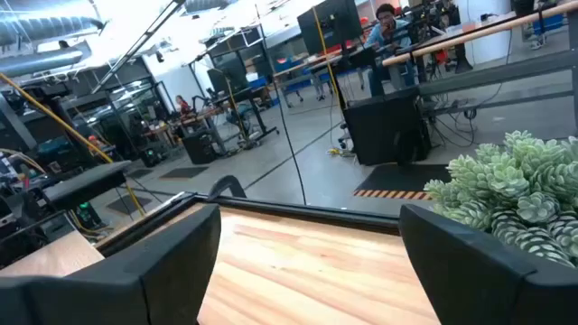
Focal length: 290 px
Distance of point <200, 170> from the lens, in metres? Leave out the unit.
4.72
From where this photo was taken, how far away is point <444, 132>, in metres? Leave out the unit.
2.71
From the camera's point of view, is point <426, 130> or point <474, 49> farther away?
point <474, 49>
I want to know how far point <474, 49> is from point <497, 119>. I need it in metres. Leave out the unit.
1.47
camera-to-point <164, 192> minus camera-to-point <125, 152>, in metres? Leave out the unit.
-0.98
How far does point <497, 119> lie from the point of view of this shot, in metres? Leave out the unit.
2.58
